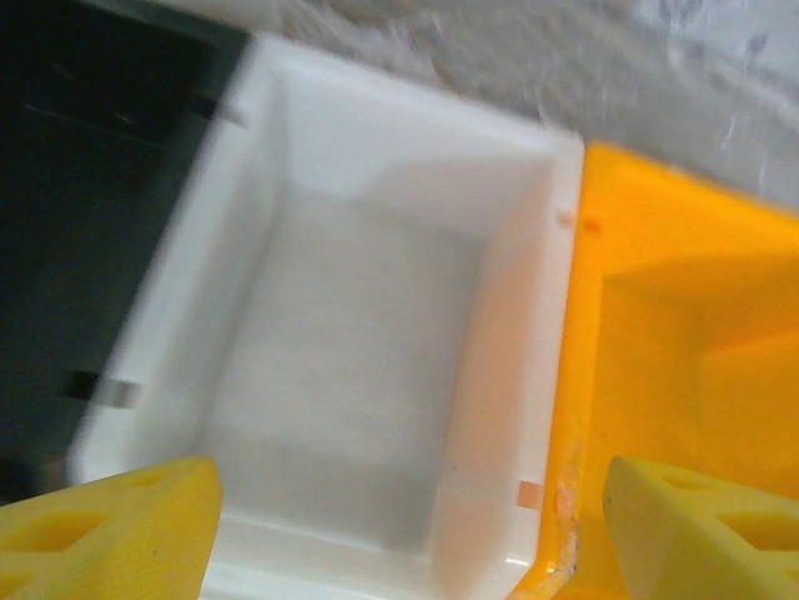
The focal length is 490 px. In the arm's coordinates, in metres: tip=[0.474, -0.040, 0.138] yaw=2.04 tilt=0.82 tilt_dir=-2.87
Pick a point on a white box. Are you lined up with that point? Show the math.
White box: at (375, 313)
Spot straight below the gripper: (354, 482)
Gap right in the image ~ 0.007 m
Gap up in the image ~ 0.073 m
Image right, in the arm's axes = (cos(yaw), sin(yaw)) = (cos(2.04), sin(2.04)) = (-0.452, 0.892)
Image up, in the arm's axes = (-sin(yaw), cos(yaw)) = (-0.892, -0.452)
Move = gap right * image right + gap up * image up = 0.007 * (-0.452, 0.892) + 0.073 * (-0.892, -0.452) = (-0.068, -0.027) m
New position = tip + move = (0.474, -0.040) + (-0.068, -0.027) = (0.406, -0.067) m
Distance to move = sqrt((-0.068)**2 + (-0.027)**2) = 0.073 m
Lined up (within 0.02 m)? 0.073 >= 0.02, so no
